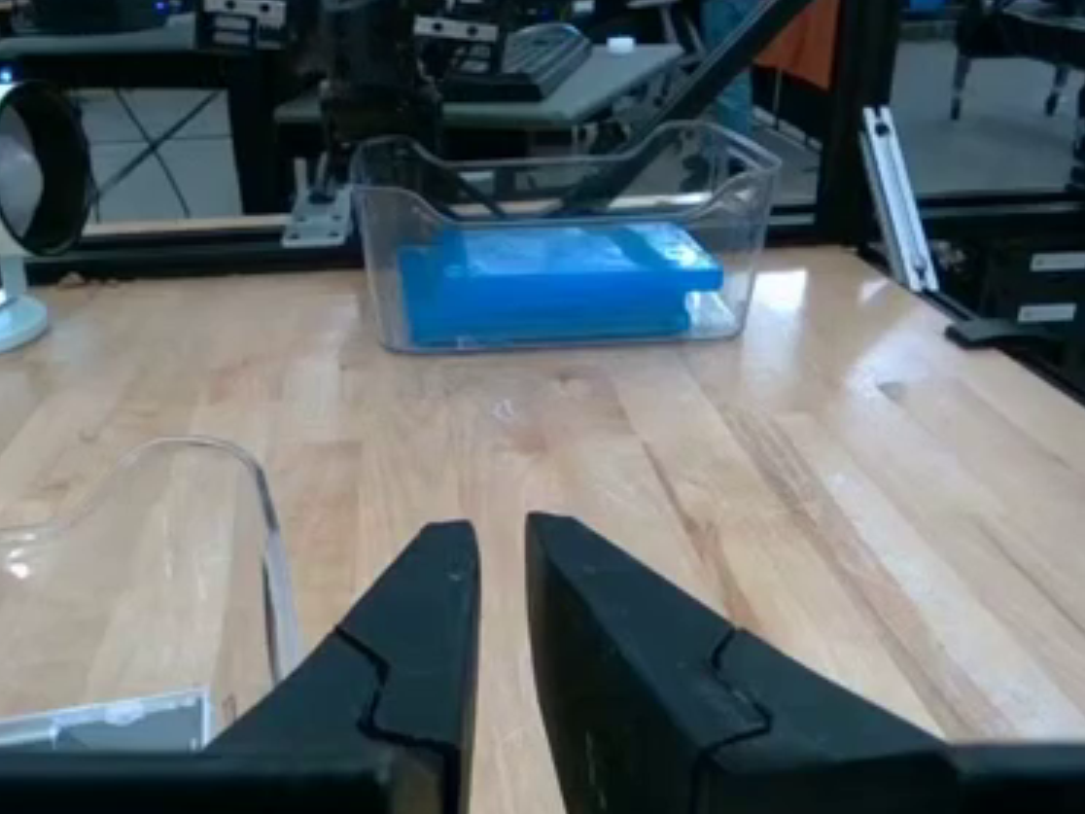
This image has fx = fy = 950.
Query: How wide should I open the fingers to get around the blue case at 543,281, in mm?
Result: about 73 millimeters
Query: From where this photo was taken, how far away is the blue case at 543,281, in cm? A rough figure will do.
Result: about 59 centimeters
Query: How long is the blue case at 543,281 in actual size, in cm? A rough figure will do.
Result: about 20 centimeters
